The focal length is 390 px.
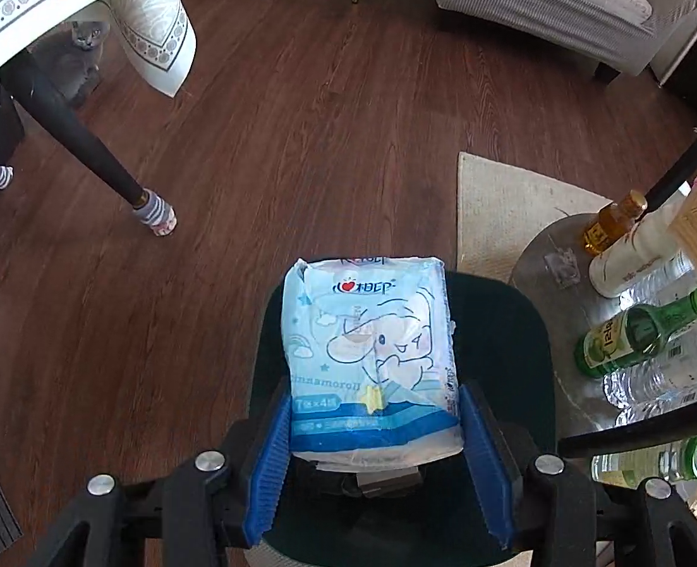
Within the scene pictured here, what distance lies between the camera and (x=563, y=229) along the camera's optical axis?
51.0cm

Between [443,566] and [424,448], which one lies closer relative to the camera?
[424,448]

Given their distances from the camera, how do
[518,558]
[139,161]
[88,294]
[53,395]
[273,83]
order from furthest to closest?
1. [273,83]
2. [139,161]
3. [88,294]
4. [53,395]
5. [518,558]

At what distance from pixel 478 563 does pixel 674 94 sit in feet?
6.058

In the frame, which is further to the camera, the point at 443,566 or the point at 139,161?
the point at 139,161

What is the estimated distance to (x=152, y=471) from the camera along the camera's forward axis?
45.9 centimetres

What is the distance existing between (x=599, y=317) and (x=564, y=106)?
2.325 ft

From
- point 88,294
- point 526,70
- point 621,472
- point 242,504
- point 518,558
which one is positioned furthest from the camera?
point 526,70

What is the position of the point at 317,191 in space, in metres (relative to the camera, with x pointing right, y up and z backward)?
(-0.055, 0.160, -0.664)

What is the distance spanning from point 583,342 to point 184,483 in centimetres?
47.5

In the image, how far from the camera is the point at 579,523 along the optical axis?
0.174ft

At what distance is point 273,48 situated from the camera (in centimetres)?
84.5

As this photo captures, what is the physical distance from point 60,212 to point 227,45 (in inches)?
23.28

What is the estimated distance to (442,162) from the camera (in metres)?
0.718

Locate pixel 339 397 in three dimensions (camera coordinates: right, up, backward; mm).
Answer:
(-3, -33, -109)

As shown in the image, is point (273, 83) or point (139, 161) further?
point (273, 83)

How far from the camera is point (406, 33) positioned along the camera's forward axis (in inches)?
36.28

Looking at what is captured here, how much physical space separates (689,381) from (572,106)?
87.8 centimetres

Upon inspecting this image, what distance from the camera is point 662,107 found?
99.2 cm

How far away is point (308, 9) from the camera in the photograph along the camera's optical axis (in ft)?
3.110

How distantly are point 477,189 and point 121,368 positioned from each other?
694 millimetres

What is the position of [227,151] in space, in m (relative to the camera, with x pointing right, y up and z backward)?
(-0.235, 0.251, -0.690)

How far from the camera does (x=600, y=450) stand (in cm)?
31.1
